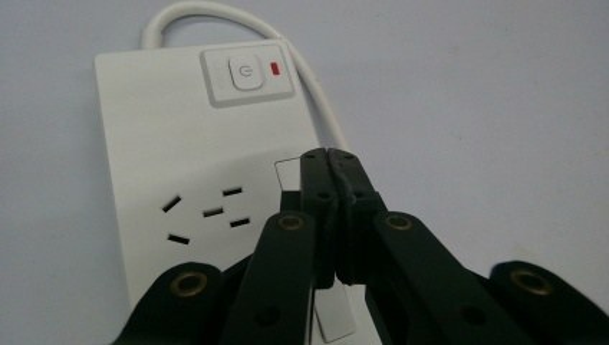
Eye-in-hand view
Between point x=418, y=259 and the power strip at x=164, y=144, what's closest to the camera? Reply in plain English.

When point x=418, y=259 and the power strip at x=164, y=144 are compared by distance to the camera, the closer is point x=418, y=259.

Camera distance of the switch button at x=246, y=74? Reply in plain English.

The camera sees the switch button at x=246, y=74 at a depth of 14.0 centimetres.

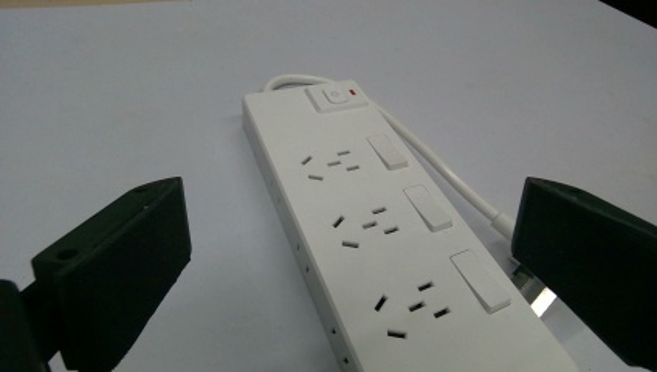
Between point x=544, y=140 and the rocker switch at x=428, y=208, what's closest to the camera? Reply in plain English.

When point x=544, y=140 and the rocker switch at x=428, y=208 are compared by distance to the camera, the closer is the rocker switch at x=428, y=208.

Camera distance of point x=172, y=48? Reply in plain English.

The camera sees point x=172, y=48 at a depth of 29.5 centimetres.

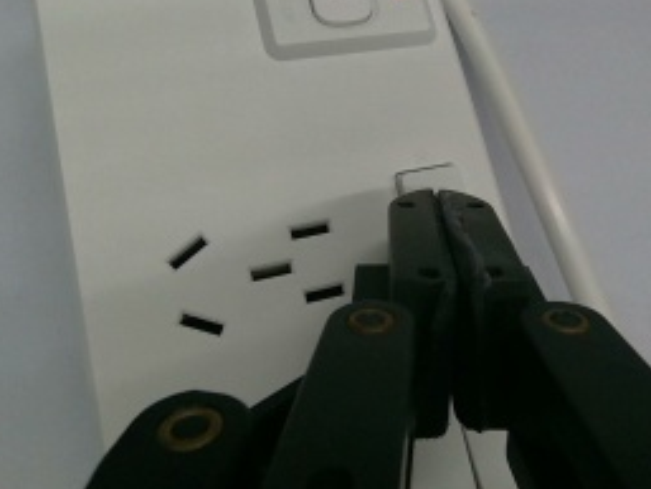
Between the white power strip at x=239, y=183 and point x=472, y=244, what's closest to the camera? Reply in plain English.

When the white power strip at x=239, y=183 and point x=472, y=244 are compared by distance to the camera, the closer is point x=472, y=244.

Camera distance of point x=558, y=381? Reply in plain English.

The camera sees point x=558, y=381 at a depth of 6.0 centimetres.

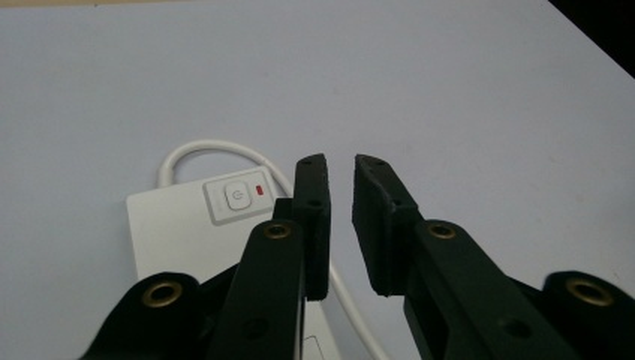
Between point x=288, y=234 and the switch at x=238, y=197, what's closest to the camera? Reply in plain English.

When point x=288, y=234 and the switch at x=238, y=197 are compared by distance to the camera, the closer is point x=288, y=234.

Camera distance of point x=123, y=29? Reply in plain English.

The camera sees point x=123, y=29 at a depth of 28.1 centimetres.

